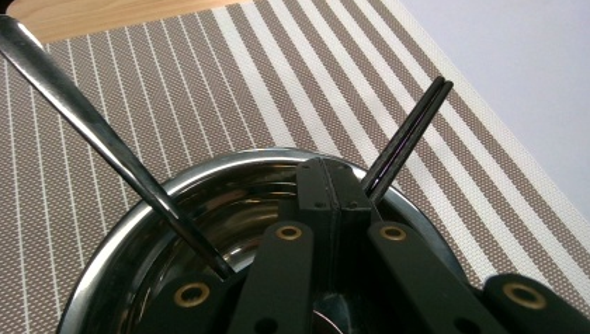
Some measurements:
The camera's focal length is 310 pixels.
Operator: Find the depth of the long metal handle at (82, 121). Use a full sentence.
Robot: The range from the camera to the long metal handle at (82, 121) is 9.9 cm.
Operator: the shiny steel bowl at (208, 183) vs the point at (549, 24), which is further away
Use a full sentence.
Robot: Between the shiny steel bowl at (208, 183) and the point at (549, 24), the one lying at greater depth is the point at (549, 24).
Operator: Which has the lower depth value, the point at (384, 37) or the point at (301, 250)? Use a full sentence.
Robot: When the point at (384, 37) and the point at (301, 250) are compared by distance to the camera, the closer is the point at (301, 250).
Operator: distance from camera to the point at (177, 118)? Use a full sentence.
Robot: Relative to the camera, the point at (177, 118) sits at a depth of 19.0 cm.
